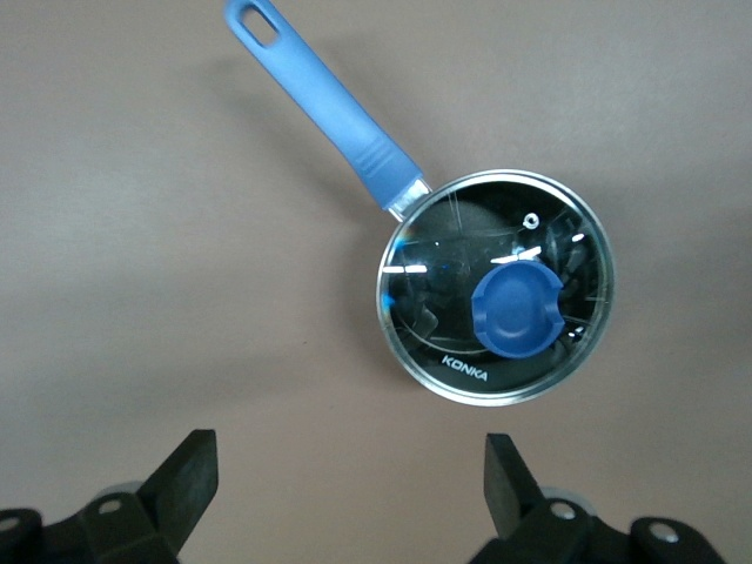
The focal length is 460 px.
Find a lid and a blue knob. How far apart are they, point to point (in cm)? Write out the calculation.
Lid: pixel (497, 273), depth ≈ 27.9 cm
Blue knob: pixel (518, 322), depth ≈ 28.5 cm
Difference across the image ≈ 3.4 cm
Depth difference = 28.5 − 27.9 = 0.6 cm
Distance = √(difference across the image² + depth difference²) = √(3.4² + 0.6²) = 3.5 cm
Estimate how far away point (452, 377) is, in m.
0.33
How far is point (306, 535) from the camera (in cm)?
45.2
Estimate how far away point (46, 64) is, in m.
0.37
